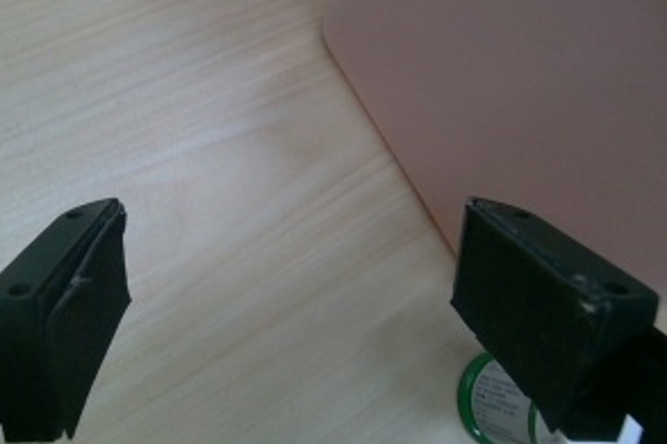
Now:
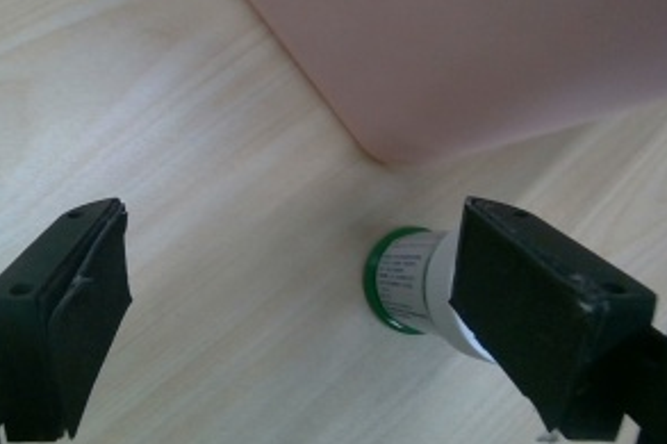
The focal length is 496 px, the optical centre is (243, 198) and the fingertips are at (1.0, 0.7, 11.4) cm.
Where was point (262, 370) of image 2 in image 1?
out of view
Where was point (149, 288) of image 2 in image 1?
[270, 380]
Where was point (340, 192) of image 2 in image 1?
[441, 310]
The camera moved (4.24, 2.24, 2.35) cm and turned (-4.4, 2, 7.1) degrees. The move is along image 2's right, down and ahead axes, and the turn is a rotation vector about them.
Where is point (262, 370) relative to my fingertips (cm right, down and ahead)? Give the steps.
Match in image 1: out of view, so can't triangulate
Depth ≈ 17.0 cm
Right of the camera = (x - centre x) · depth / focal length = (262 - 243) · 17.0 / 496 = 0.7 cm
Down from the camera = (y - centre y) · depth / focal length = (370 - 198) · 17.0 / 496 = 5.9 cm
Offset = (right, down, depth) - fingertips = (0.7, 5.9, 17.0) - (1.0, 0.7, 11.4) = (-0.3, 5.2, 5.6) cm
If I closed now, would that point be between the fingertips? no
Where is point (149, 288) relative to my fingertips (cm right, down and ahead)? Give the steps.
Match in image 1: (270, 380)
Lens distortion: small
With the camera's turn undone = (270, 380) rotated by (4.4, -2, -7.1) degrees = (272, 334)
Disparity in x = 272 - 149 = 123 px
Pixels from centre = 272 - 243 = 29 px
Depth = (focal length · move right - pixels from centre · move ahead) / disparity = (496 · 4.24 - 29 · 2.35) / 123 = (2103.04 - 68.15) / 123 = 2034.89 / 123 = 16.5 cm
Right of the camera = (x - centre x) · depth / focal length = (149 - 243) · 16.5 / 496 = -3.1 cm
Down from the camera = (y - centre y) · depth / focal length = (288 - 198) · 16.5 / 496 = 3.0 cm
Offset = (right, down, depth) - fingertips = (-3.1, 3.0, 16.5) - (1.0, 0.7, 11.4) = (-4.1, 2.3, 5.1) cm
If I closed now, would that point be between the fingertips? no
